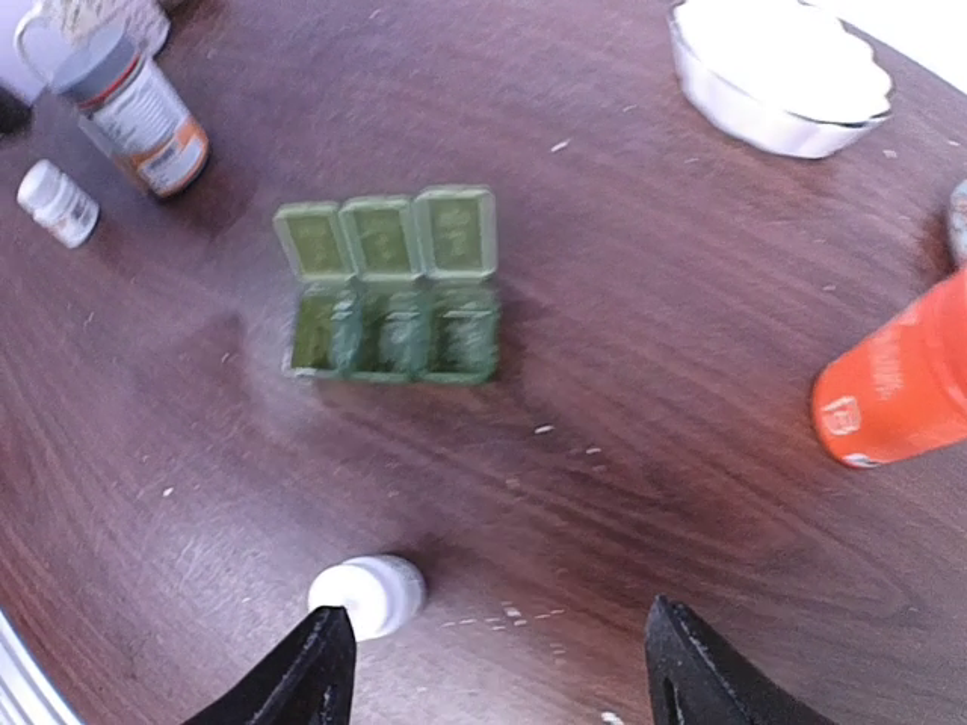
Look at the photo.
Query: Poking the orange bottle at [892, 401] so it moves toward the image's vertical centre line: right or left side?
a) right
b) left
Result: a
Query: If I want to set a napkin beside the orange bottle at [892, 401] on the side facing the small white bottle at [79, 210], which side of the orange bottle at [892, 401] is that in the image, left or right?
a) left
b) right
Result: a
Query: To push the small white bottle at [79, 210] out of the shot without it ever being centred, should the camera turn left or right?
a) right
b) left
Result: a
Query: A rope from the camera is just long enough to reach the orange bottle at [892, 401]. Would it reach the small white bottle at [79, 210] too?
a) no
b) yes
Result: a
